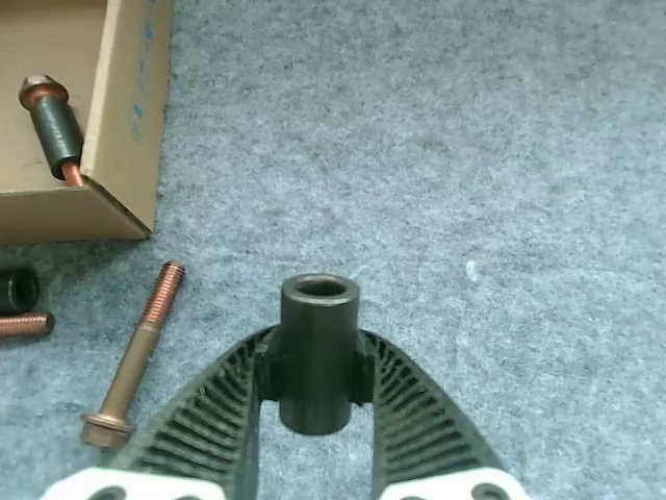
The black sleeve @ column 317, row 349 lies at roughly 11cm from the camera.
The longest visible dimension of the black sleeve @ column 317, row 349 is 4cm.
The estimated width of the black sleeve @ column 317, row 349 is 2cm.
